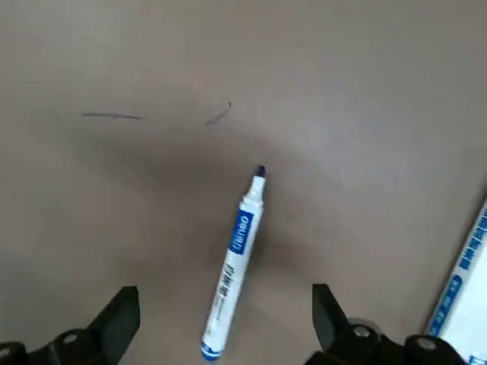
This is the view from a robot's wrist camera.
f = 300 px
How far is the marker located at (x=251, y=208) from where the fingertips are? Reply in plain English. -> 52 millimetres away.
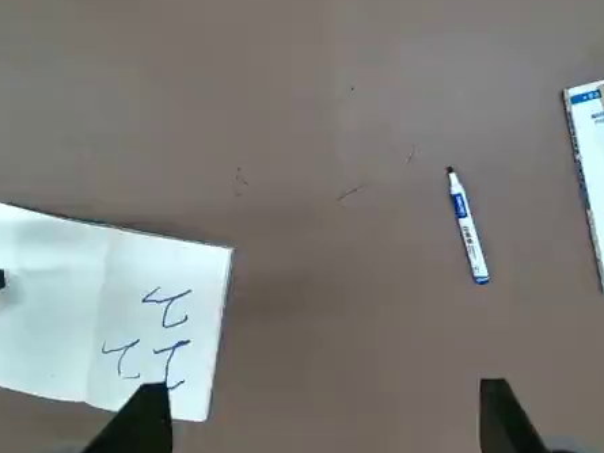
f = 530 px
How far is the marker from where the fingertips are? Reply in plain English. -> 445 millimetres away.
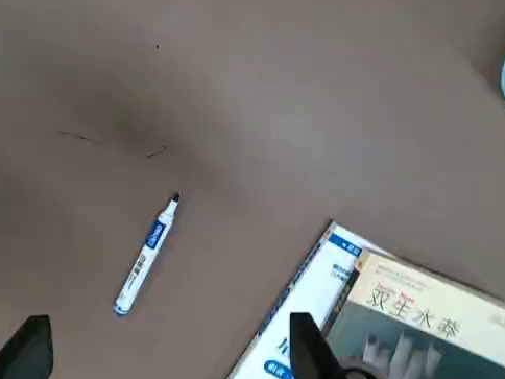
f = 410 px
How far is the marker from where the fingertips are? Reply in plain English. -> 231 millimetres away.
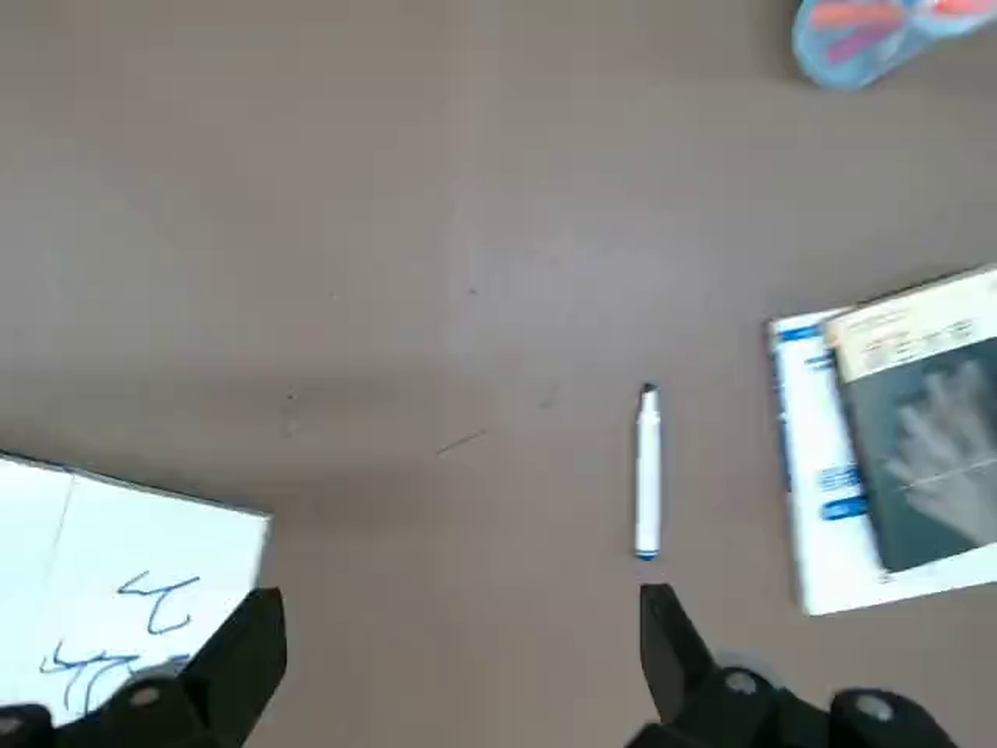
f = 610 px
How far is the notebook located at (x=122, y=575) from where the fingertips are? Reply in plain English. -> 398 millimetres away.
